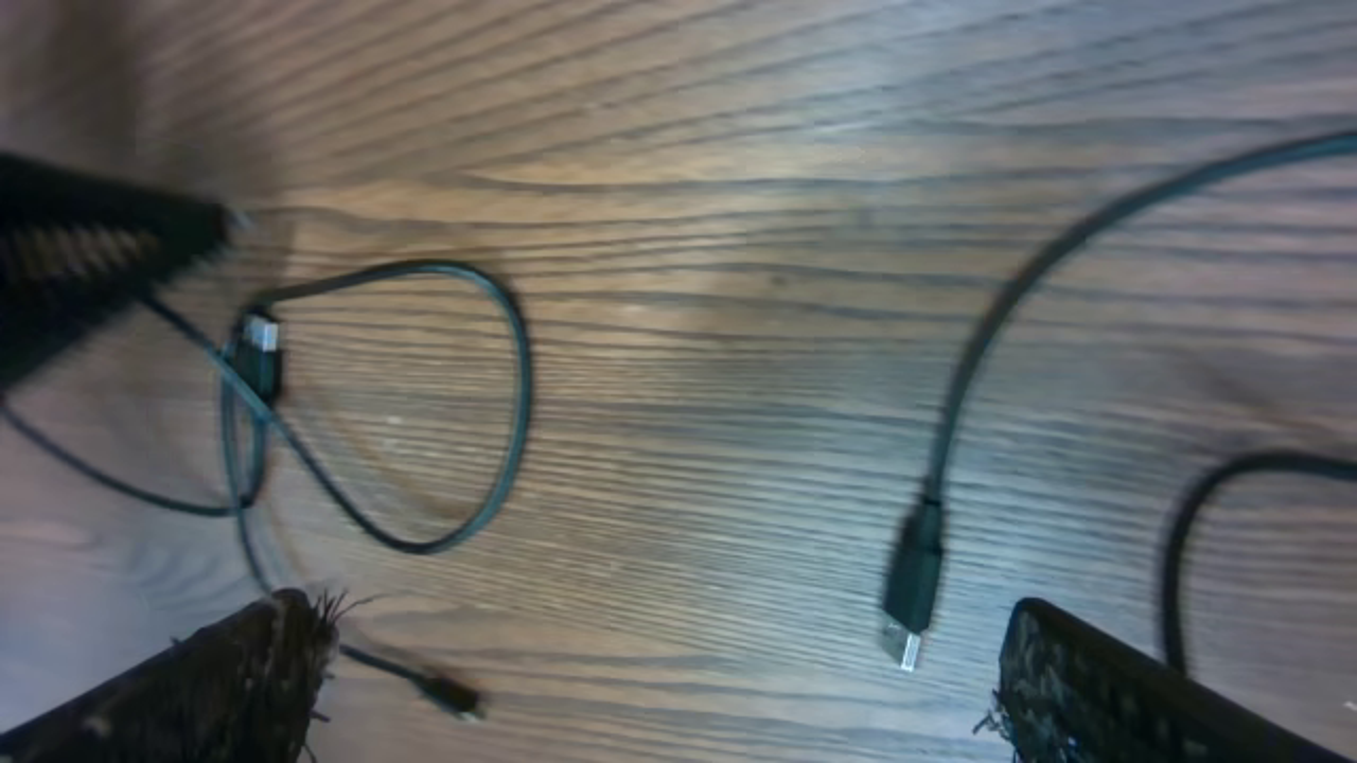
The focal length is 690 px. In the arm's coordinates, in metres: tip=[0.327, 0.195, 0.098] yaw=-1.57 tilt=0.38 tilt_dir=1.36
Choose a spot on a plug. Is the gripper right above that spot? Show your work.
Plug: pixel (917, 560)
Spot straight below the gripper: (814, 383)
Gap right in the picture ≈ 0.033 m
Gap up in the picture ≈ -0.044 m
Picture right, in the arm's axes = (cos(yaw), sin(yaw)) = (cos(-1.57), sin(-1.57)) = (0.001, -1.000)
Picture up, in the arm's axes = (-sin(yaw), cos(yaw)) = (1.000, 0.001)
Move = gap right × picture right + gap up × picture up = 0.033 × (0.001, -1.000) + (-0.044) × (1.000, 0.001) = (-0.044, -0.033) m
Goal = tip + move = (0.327, 0.195) + (-0.044, -0.033) = (0.283, 0.162) m
Distance to move = √((-0.044)² + (-0.033)²) = 0.055 m
Lined up (within 0.02 m)? 0.055 ≥ 0.02, so no
